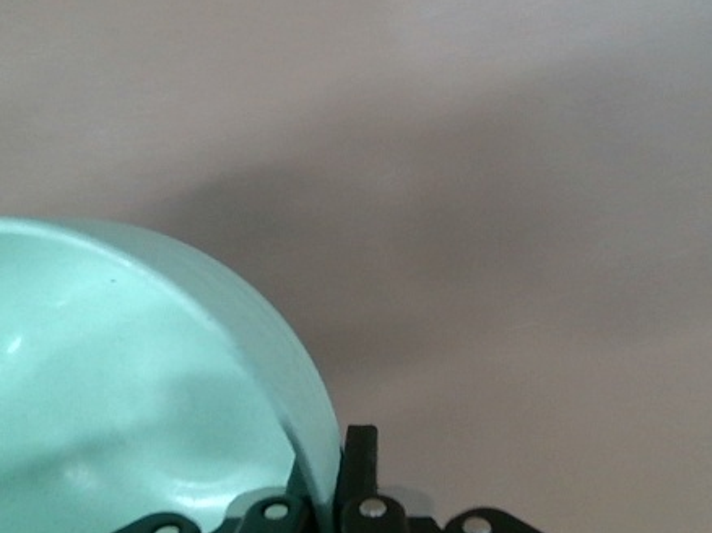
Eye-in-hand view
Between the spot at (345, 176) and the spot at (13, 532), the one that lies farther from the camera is the spot at (345, 176).
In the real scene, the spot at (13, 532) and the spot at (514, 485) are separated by 25 cm, point to point.
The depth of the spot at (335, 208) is 31 cm.
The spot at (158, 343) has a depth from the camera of 19 cm.
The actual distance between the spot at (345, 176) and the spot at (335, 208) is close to 2 cm.
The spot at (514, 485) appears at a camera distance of 34 cm.
